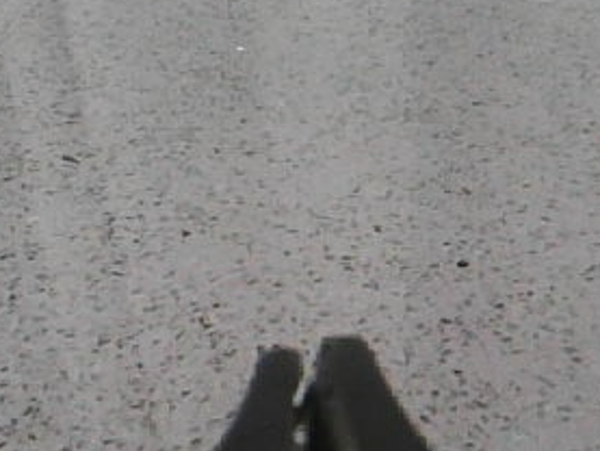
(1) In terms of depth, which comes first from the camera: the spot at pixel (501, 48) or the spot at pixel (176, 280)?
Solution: spot at pixel (176, 280)
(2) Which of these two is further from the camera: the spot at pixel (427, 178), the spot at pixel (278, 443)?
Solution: spot at pixel (427, 178)
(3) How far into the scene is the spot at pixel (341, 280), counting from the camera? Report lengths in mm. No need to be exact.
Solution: 273
